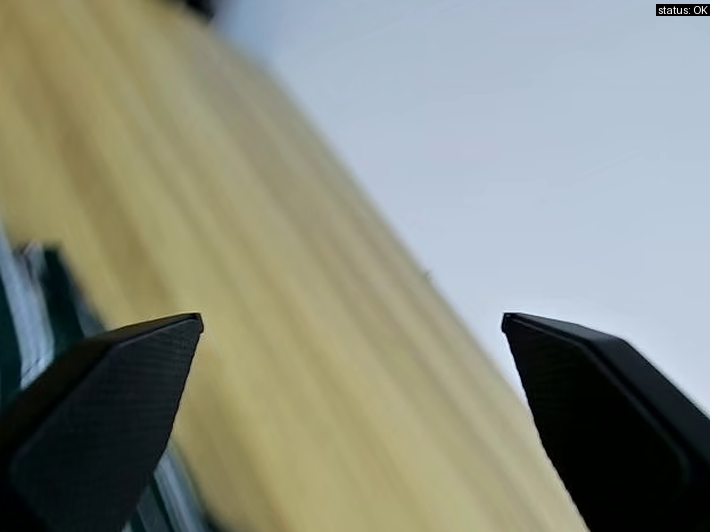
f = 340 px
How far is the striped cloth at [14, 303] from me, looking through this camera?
The camera is separated from the striped cloth at [14, 303] by 0.170 m.
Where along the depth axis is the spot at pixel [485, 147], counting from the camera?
The spot at pixel [485, 147] sits 0.588 m from the camera.
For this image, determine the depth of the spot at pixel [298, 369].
The spot at pixel [298, 369] lies at roughly 0.292 m from the camera.
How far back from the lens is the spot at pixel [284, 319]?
The camera is separated from the spot at pixel [284, 319] by 0.317 m.
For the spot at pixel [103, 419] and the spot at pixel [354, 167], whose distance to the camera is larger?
For the spot at pixel [103, 419] versus the spot at pixel [354, 167], the deeper object is the spot at pixel [354, 167].
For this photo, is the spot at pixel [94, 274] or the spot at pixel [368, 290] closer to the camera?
Of the spot at pixel [94, 274] and the spot at pixel [368, 290], the shallower in depth is the spot at pixel [94, 274].
